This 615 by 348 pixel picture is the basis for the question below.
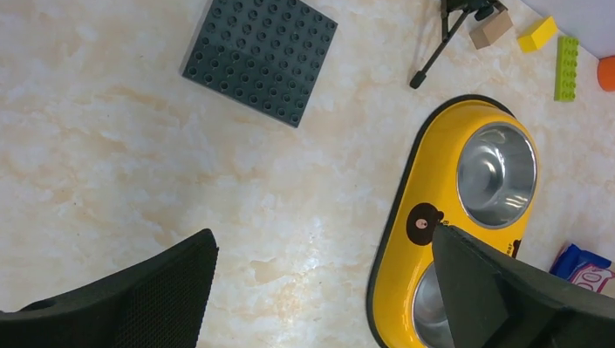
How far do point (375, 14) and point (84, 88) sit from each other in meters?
0.321

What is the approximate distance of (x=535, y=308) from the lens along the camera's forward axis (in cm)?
7.5

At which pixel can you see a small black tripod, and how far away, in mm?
(460, 3), 435 mm

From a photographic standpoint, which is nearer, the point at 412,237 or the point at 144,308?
the point at 144,308

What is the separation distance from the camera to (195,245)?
12.4 centimetres

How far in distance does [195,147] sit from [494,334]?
347mm

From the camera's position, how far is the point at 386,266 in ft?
1.512

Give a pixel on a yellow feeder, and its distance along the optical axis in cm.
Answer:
(440, 178), 45.1 cm

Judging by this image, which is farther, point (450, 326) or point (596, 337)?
point (450, 326)

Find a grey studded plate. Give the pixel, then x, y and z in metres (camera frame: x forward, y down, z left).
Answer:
(260, 47), at (0.401, -0.132, 0.049)

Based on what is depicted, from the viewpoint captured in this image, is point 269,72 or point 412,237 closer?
point 269,72

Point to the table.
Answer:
(84, 151)

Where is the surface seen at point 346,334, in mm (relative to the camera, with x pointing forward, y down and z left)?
(464, 201, -49)

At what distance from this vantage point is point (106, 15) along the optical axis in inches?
14.17

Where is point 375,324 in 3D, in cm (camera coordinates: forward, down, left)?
(47.0, 19.2, -8.7)

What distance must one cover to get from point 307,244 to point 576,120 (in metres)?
0.485

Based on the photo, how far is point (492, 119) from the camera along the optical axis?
0.466m

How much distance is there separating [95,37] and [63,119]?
0.081 m

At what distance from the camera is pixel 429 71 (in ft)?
1.579

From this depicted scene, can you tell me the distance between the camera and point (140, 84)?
1.221ft

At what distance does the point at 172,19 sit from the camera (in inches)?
14.90
